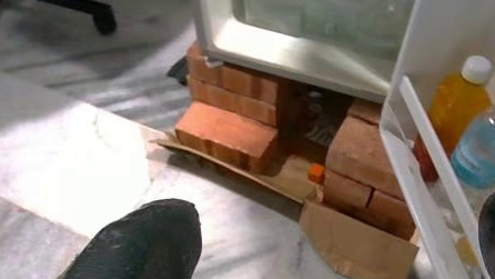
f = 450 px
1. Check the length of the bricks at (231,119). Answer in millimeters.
My estimate is 205 mm.
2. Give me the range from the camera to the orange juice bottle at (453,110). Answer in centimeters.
I'd estimate 50.2 cm.
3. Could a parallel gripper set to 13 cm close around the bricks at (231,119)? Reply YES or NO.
YES
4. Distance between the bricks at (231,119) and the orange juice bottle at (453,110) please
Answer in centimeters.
Around 55.1 cm.
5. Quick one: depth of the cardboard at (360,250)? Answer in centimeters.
83.4 cm.
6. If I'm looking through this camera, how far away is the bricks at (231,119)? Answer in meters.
The bricks at (231,119) sits about 0.938 m away.
